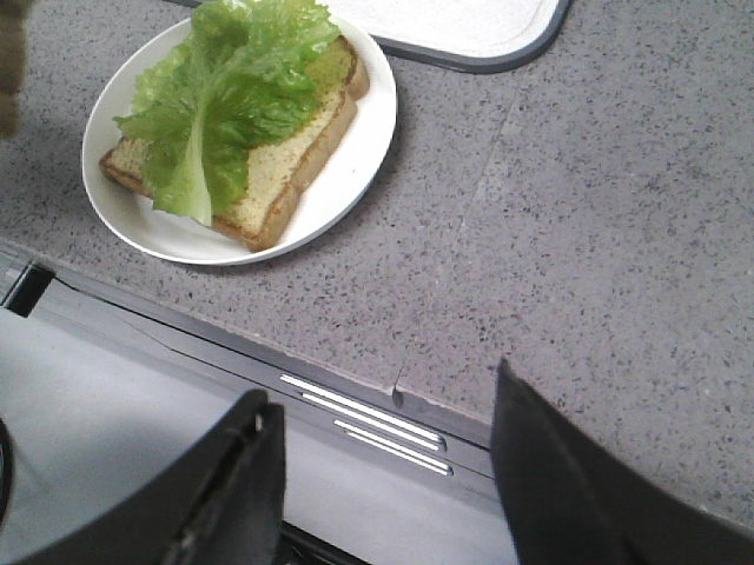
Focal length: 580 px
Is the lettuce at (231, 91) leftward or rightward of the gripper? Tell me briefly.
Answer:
With the gripper as reference, the lettuce at (231, 91) sits to the left.
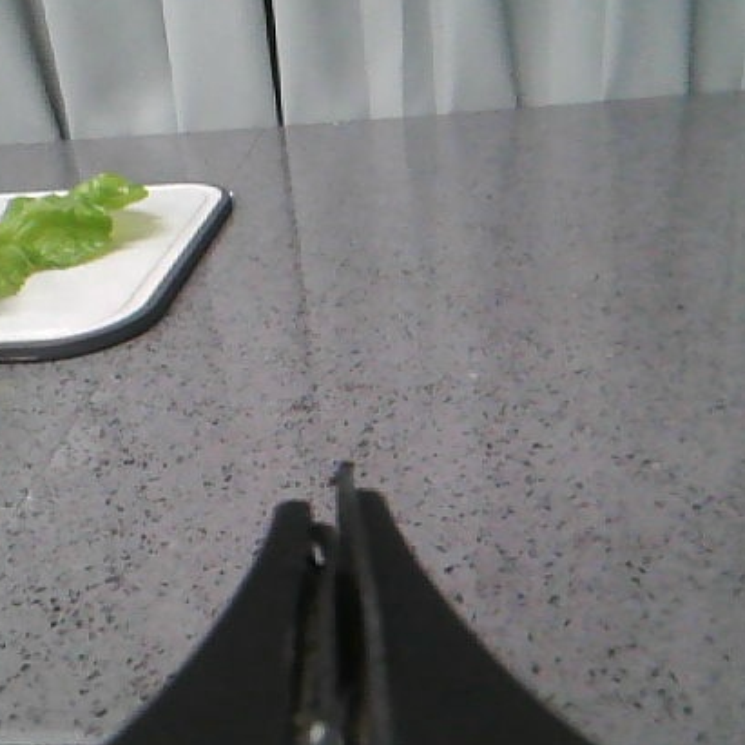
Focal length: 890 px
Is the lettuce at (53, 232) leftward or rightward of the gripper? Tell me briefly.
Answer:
With the gripper as reference, the lettuce at (53, 232) sits to the left.
